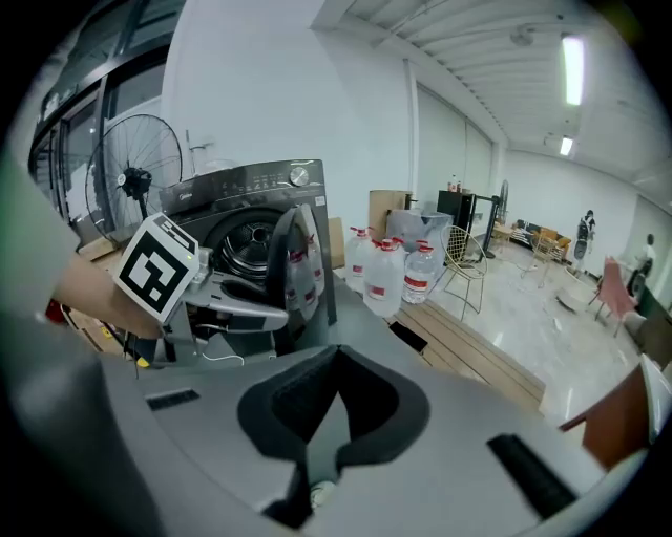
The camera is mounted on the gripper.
Judging by eye, the spot at (480, 330) is 42.1 inches from the camera.
The spot at (466, 288) appears at a camera distance of 63.4 inches.
From the viewpoint, the spot at (405, 205) is farther than the spot at (371, 334) by approximately 32.4 inches.
In this image, the depth of the spot at (372, 316) is roughly 39.5 inches.
Of the spot at (350, 298) and the spot at (337, 246), the lower depth value goes to the spot at (350, 298).
Measured in 3D, the distance from the spot at (371, 334) to the spot at (372, 316) is 6.0 inches.
